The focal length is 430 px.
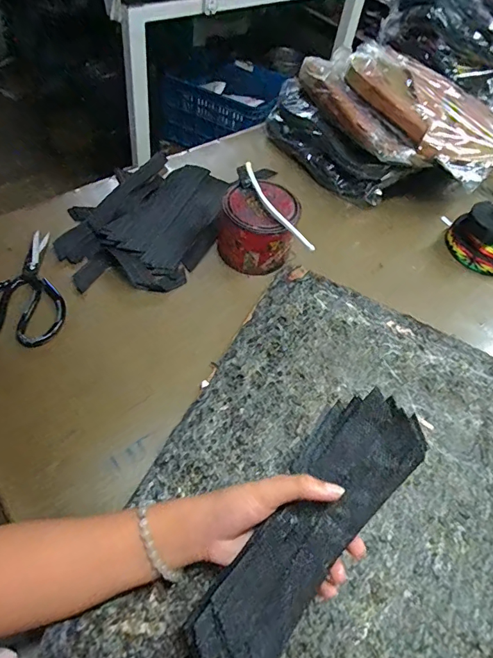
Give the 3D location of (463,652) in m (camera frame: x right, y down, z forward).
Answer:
(0.181, 0.271, 0.399)

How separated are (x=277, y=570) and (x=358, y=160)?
583 mm

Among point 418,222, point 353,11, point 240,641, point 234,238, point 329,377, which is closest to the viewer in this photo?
point 240,641

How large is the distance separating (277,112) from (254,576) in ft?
2.414

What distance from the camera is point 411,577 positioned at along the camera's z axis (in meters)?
0.425

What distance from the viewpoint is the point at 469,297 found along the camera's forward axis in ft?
2.170

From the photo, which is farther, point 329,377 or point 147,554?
point 329,377

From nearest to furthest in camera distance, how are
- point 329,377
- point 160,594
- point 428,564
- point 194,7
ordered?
point 160,594 < point 428,564 < point 329,377 < point 194,7

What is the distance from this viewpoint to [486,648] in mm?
404

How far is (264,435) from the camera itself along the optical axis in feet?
1.563

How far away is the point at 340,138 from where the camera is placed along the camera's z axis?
0.701 metres

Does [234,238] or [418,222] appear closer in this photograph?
[234,238]

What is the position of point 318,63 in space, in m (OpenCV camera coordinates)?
(0.125, -0.463, 0.733)

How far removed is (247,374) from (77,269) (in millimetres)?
276

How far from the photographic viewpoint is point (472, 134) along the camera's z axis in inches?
26.58

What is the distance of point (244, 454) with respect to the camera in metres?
0.462

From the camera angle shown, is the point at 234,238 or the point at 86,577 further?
the point at 234,238

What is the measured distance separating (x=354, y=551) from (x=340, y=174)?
22.32 inches

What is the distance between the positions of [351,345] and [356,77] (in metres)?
0.440

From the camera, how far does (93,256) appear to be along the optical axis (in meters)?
0.588

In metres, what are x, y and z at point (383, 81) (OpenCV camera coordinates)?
(0.216, -0.394, 0.677)

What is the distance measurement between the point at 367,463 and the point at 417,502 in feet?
0.458

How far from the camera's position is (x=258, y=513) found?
13.67 inches
